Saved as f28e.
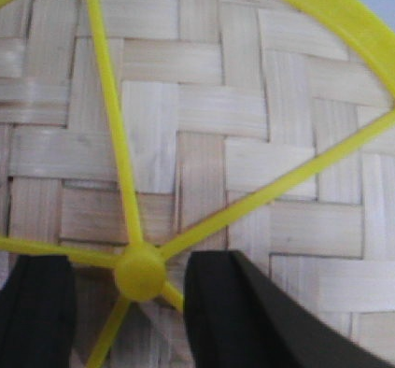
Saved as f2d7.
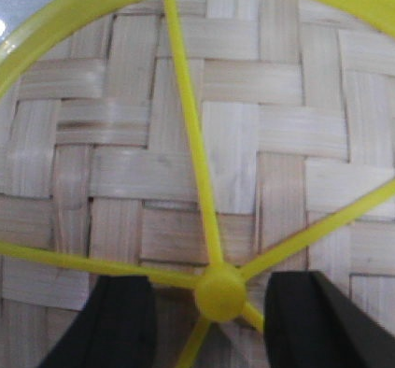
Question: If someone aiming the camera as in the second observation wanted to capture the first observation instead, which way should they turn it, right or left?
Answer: right

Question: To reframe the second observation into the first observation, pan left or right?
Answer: right

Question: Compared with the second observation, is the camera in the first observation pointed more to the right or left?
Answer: right

